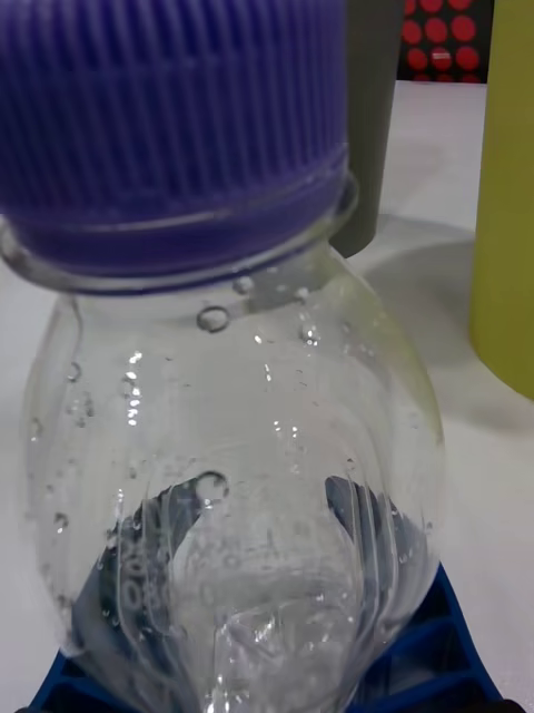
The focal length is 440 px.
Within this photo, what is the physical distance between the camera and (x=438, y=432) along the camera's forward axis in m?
0.23

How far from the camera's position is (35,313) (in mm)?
367

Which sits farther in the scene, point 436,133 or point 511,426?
point 436,133

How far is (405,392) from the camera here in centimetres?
23.0

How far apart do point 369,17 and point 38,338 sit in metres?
0.33

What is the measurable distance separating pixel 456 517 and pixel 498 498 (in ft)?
0.08

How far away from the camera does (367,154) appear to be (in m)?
0.33

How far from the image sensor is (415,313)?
0.33m

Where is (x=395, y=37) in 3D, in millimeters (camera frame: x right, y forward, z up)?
(98, 318, 237)

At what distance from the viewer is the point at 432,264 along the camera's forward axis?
37.8 centimetres

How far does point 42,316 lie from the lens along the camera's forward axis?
1.175 ft

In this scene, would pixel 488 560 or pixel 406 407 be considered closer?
pixel 488 560

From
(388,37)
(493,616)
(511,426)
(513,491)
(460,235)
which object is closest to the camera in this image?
(493,616)

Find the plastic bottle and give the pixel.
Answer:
(234, 479)

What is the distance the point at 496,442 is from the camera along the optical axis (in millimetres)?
233

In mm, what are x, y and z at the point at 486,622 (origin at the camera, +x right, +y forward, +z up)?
(89, 170, -103)

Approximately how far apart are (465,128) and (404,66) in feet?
1.61

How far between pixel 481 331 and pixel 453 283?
0.09 metres
